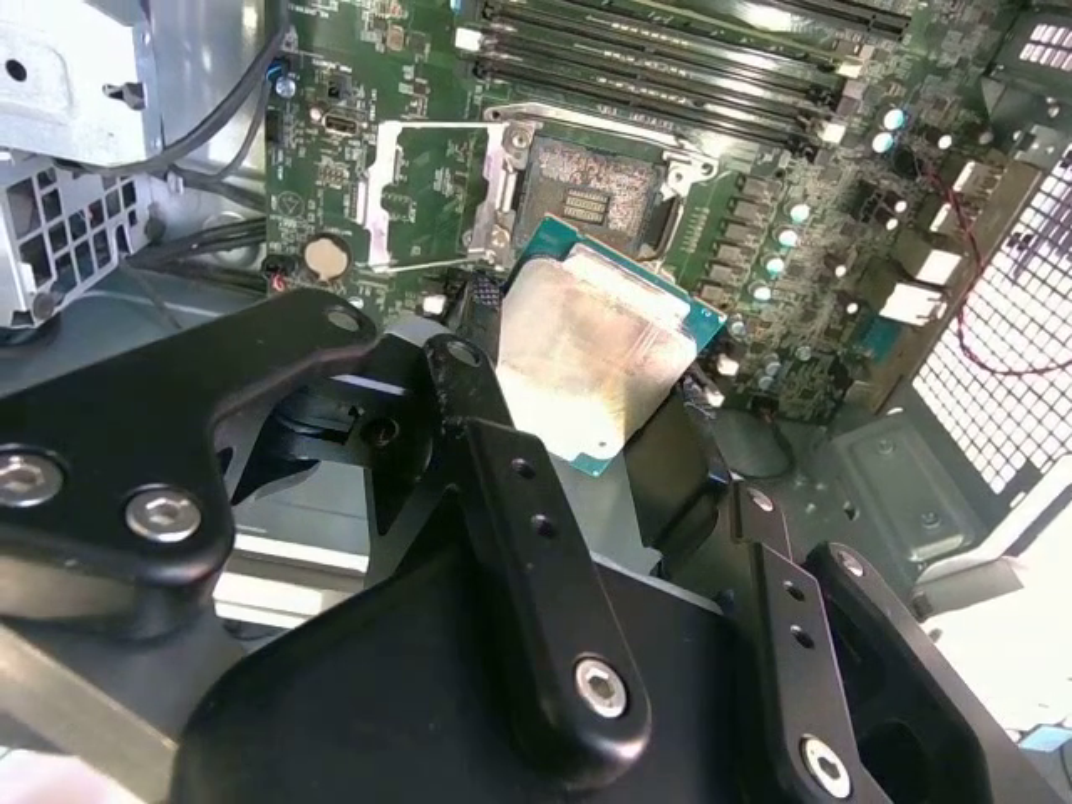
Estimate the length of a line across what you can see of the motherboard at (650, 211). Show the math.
Real size ≈ 31.2 cm
Endpoints: (270, 211), (980, 211)
Size in the image = 980 − 270 = 710 px
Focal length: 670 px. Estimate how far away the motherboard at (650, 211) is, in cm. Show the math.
Distance = focal length × real size / size in the image = 670 × 31.2 / 710 = 29.4 cm
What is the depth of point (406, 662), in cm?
6.4
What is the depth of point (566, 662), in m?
0.06
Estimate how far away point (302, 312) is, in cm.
10.0
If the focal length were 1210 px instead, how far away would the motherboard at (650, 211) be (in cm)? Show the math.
Distance = focal length × real size / size in the image = 1210 × 31.2 / 710 = 53.2 cm
